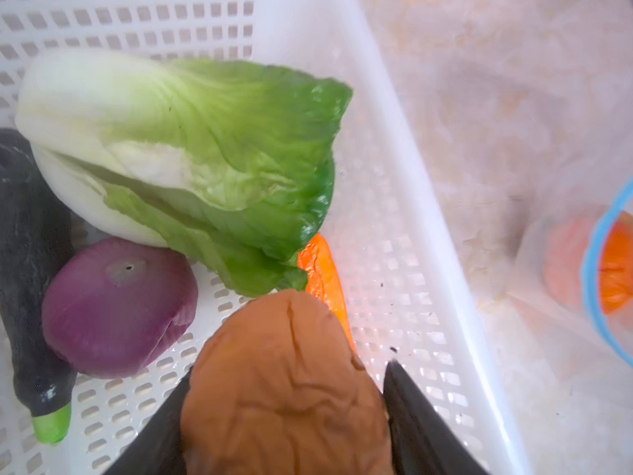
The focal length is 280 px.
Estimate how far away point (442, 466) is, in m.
0.053
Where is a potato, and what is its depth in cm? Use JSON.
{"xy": [285, 388], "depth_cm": 6.7}
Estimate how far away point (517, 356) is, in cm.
27.4
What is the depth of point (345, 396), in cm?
6.9
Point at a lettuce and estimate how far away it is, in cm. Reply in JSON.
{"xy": [198, 156], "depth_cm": 12.8}
